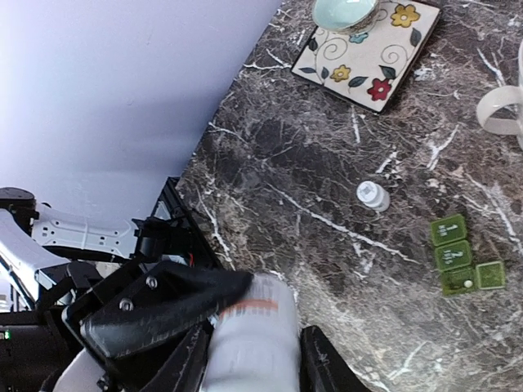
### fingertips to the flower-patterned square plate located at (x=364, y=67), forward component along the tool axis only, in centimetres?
36.2 cm

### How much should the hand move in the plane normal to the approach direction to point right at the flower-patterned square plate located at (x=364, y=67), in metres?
0.166 m to the right, then 0.104 m up

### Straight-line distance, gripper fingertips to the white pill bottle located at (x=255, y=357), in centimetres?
1.8 cm

